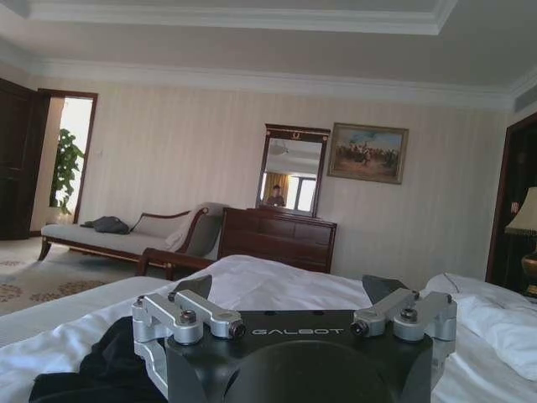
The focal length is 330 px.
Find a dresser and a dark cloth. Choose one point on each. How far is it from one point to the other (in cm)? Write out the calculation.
Dresser: pixel (297, 241), depth ~ 322.3 cm
Dark cloth: pixel (111, 224), depth ~ 360.0 cm
Gap in the image plane ~ 200.4 cm
Depth gap = 360.0 - 322.3 = 37.7 cm
Total distance = sqrt(gap in the image plane**2 + depth gap**2) = sqrt(200.4**2 + 37.7**2) = 203.9 cm
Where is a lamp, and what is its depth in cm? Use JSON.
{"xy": [523, 224], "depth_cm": 212.5}
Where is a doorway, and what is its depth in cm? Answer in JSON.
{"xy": [71, 111], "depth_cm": 453.0}
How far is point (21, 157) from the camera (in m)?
4.17
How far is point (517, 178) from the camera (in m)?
3.11
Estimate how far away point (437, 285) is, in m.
1.44
